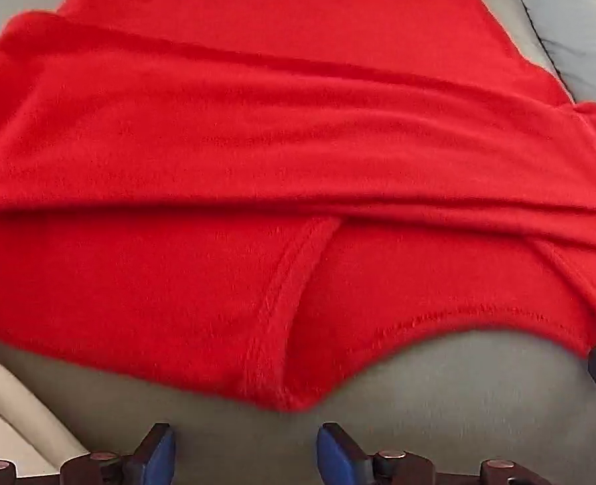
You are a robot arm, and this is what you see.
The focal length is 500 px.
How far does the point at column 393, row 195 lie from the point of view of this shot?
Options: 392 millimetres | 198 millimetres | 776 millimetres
198 millimetres
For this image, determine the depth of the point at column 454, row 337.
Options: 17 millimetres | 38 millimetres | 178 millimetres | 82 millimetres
178 millimetres
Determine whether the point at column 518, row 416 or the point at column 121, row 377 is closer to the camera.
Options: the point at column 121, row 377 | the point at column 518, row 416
the point at column 121, row 377
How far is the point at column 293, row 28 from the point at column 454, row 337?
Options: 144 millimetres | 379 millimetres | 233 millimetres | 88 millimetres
233 millimetres
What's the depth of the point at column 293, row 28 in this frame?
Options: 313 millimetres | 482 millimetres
313 millimetres
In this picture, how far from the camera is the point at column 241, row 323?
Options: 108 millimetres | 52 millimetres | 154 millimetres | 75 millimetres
154 millimetres
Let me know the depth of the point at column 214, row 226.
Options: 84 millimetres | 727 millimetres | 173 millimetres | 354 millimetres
173 millimetres
